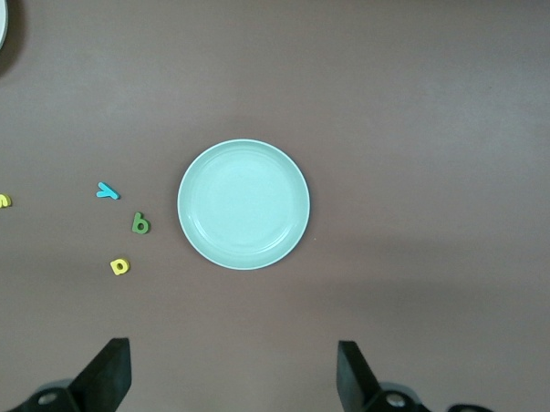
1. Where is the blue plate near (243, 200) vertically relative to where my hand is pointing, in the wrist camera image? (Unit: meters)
up: 0.046
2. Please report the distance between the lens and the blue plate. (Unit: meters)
0.551
